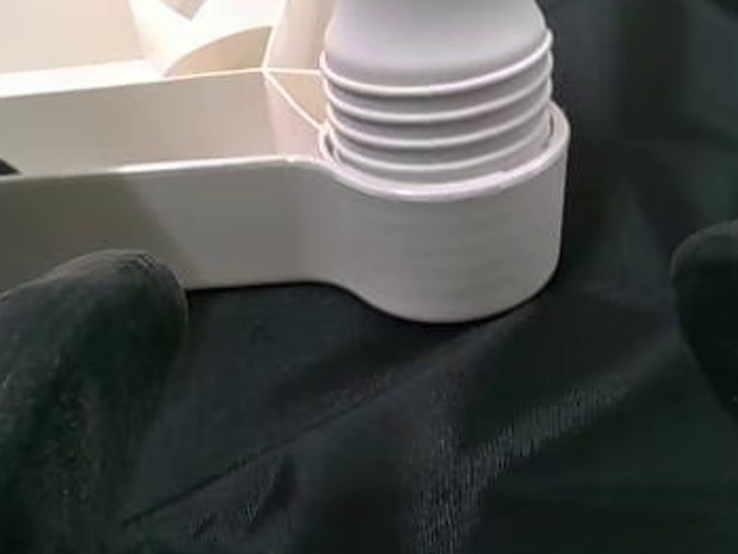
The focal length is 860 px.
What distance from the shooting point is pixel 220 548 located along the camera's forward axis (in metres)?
0.143

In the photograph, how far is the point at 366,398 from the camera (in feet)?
0.559

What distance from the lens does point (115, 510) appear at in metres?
0.084

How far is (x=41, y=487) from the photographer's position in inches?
2.61

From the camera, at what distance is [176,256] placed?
20.2cm

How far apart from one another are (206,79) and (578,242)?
0.105 meters

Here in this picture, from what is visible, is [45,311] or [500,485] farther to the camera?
[500,485]

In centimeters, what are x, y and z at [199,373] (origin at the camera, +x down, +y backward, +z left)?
(2.0, -18.0, 3.5)

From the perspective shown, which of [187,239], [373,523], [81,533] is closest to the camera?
[81,533]

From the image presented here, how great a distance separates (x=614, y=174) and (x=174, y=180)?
0.388 ft

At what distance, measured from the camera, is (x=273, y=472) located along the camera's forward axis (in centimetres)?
15.6

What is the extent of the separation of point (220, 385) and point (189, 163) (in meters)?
0.049

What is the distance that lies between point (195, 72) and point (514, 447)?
14.4 cm

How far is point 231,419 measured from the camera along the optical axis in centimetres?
16.8

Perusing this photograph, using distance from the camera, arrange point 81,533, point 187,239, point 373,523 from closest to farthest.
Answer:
1. point 81,533
2. point 373,523
3. point 187,239

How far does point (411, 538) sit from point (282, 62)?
0.461 feet

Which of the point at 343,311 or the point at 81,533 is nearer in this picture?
the point at 81,533

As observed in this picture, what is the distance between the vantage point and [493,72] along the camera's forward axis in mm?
163

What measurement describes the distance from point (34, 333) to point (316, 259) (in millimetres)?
127

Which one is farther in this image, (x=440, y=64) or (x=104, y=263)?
(x=440, y=64)

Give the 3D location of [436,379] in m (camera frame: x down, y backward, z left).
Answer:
(0.020, -0.174, -0.014)

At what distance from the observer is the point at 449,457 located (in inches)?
6.13

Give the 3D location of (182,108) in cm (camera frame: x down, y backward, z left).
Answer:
(-4.6, -22.9, 5.1)
